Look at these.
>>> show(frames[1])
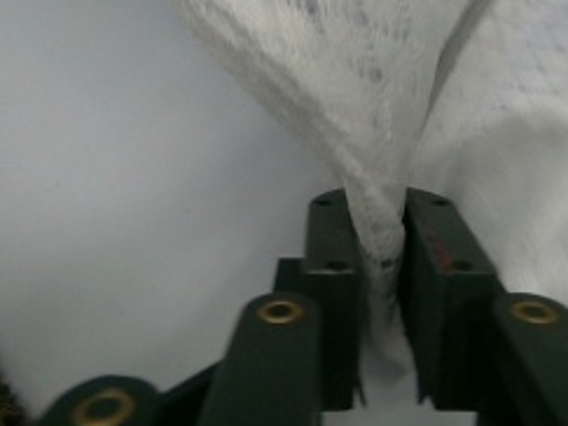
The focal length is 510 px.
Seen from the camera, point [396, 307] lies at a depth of 0.093 m.
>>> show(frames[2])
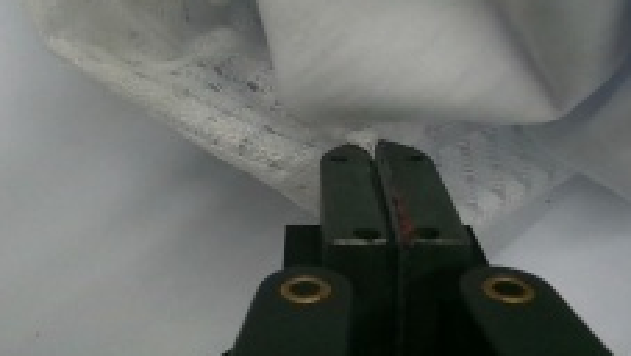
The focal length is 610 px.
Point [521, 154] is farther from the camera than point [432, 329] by 0.047 m.
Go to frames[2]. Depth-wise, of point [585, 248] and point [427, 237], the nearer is point [427, 237].
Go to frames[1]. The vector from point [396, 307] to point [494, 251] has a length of 0.023 m.
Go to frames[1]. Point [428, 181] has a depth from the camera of 0.100 m.
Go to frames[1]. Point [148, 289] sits 0.122 m from the camera.
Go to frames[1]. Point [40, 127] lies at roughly 0.136 m from the camera.
